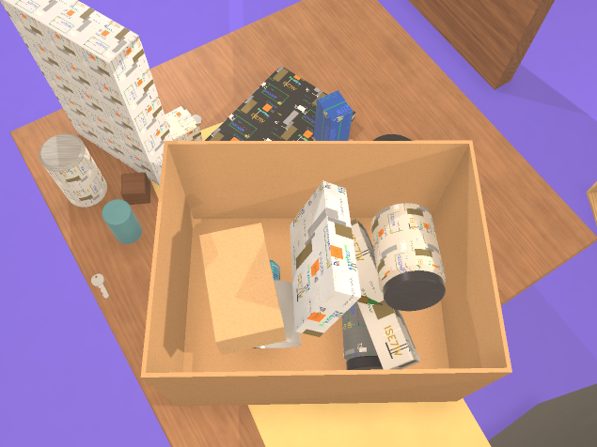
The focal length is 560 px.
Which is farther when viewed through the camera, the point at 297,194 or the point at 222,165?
the point at 297,194

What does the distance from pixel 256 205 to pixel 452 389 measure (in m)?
0.40

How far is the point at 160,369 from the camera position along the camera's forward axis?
664 millimetres

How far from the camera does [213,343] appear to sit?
827 mm

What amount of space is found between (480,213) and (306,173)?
245 millimetres

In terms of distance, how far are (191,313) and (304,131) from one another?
14.42 inches

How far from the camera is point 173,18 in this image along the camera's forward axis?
1.95 metres

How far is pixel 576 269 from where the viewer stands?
1.57m

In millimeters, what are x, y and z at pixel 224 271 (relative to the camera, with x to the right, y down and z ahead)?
(-92, 60, 696)

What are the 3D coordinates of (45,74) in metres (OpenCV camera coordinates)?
(-0.378, -0.223, 0.844)

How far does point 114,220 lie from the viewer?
834mm

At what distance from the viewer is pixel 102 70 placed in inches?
27.81

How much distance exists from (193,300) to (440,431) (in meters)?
0.41

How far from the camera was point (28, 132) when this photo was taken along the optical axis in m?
0.99

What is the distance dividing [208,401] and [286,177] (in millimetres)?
329

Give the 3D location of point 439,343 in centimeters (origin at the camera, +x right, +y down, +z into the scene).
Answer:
(21.2, 18.0, 83.4)

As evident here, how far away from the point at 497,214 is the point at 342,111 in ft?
1.12

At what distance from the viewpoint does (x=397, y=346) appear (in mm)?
713

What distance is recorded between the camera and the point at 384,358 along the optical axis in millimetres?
715
